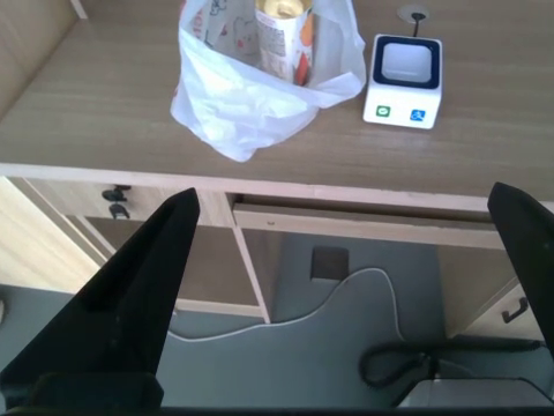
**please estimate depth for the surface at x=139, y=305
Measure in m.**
The surface at x=139, y=305 sits about 0.089 m away.

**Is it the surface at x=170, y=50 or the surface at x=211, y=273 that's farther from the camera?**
Looks like the surface at x=211, y=273.

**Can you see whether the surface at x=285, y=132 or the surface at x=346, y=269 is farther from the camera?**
My answer is the surface at x=346, y=269.

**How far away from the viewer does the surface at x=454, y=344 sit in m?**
About 0.952 m from the camera.

